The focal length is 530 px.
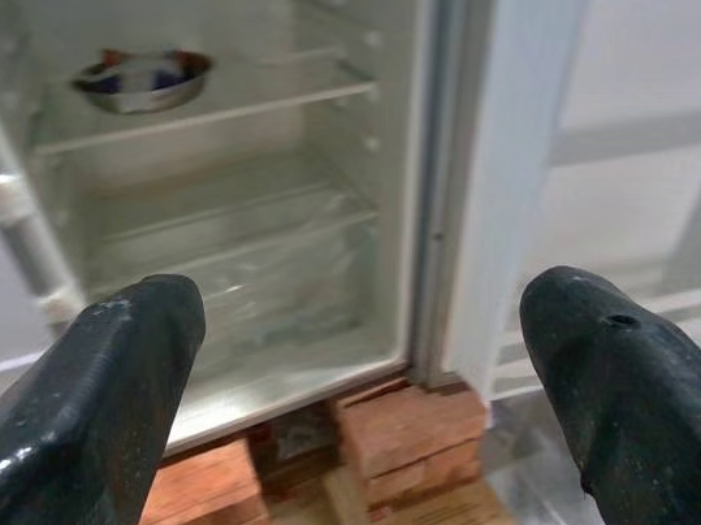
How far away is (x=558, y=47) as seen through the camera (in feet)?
1.401

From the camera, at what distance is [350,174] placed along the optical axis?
2.596ft

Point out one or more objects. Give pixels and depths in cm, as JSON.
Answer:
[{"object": "metal bowl", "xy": [143, 77], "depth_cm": 58.8}]

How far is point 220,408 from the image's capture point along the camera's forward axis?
0.760 metres

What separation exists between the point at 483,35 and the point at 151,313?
1.601 feet

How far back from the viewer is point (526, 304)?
0.105 meters

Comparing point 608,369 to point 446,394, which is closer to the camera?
point 608,369

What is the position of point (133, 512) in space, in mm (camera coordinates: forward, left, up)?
(72, 31, -35)

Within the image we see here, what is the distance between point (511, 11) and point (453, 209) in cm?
22.3

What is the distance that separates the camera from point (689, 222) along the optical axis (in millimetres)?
720

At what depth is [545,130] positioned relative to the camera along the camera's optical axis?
47.1 cm

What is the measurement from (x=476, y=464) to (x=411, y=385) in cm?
20.3

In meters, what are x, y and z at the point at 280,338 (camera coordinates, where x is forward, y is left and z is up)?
(0.830, 0.112, -0.121)

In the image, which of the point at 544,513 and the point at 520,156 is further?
the point at 544,513

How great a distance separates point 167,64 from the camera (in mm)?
619

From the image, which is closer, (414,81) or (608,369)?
(608,369)

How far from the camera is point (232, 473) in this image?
2.404ft

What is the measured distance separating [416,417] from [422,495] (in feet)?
0.582
